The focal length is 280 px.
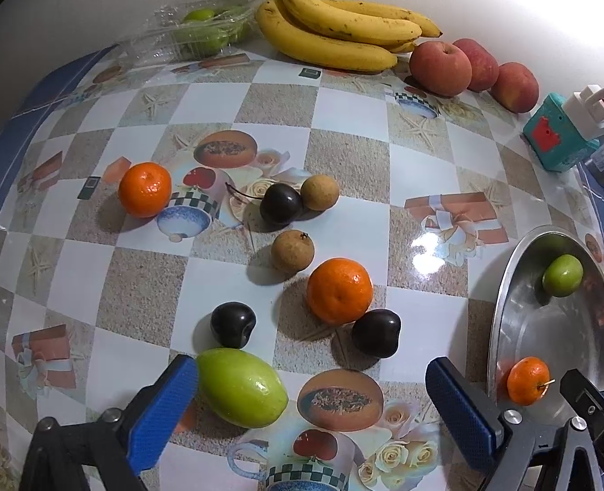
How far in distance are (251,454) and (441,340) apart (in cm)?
14.5

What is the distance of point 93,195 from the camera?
0.629 feet

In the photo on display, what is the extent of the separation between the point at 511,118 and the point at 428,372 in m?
0.38

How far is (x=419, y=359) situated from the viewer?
0.16 meters

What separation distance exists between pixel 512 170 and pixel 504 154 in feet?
0.07

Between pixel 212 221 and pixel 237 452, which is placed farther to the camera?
pixel 212 221

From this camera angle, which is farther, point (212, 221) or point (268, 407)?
point (212, 221)

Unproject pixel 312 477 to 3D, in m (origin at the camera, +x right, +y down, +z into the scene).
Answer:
(0.005, 0.140, 0.123)

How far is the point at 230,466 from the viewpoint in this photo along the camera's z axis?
123 millimetres

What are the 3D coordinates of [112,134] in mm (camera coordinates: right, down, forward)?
(-194, -120, 217)

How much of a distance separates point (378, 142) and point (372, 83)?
9.9cm

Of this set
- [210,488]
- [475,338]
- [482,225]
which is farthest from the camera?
[482,225]

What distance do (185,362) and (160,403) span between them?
2.4cm

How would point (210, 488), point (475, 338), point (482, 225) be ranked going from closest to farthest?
point (210, 488)
point (475, 338)
point (482, 225)

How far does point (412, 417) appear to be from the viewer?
0.14 meters

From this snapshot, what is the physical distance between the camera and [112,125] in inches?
8.71

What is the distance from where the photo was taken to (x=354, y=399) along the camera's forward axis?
146mm

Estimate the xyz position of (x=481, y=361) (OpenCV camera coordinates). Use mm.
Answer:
(131, 81, 156)

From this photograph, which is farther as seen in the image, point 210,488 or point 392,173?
point 392,173

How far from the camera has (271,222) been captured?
179mm

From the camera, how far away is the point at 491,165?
22.4cm

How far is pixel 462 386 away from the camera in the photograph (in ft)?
0.24

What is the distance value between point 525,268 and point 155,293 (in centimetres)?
28.9
